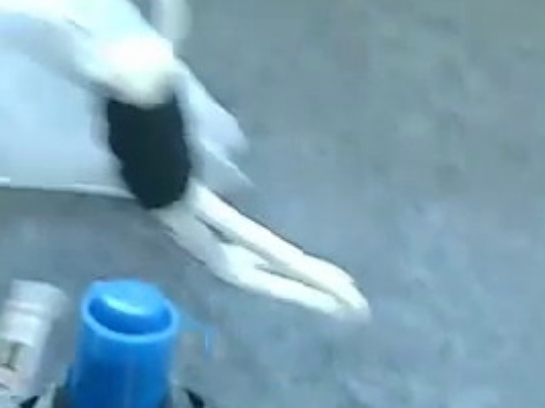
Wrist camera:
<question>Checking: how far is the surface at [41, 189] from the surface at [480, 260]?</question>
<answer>Taking depth into account, the surface at [41, 189] and the surface at [480, 260] are 17.2 cm apart.</answer>
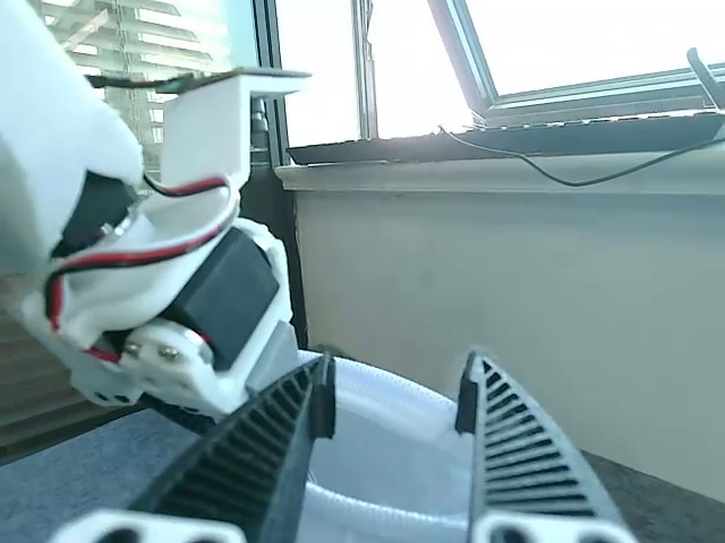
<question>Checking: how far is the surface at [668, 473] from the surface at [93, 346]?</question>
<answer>Taking depth into account, the surface at [668, 473] and the surface at [93, 346] are 45.9 cm apart.</answer>
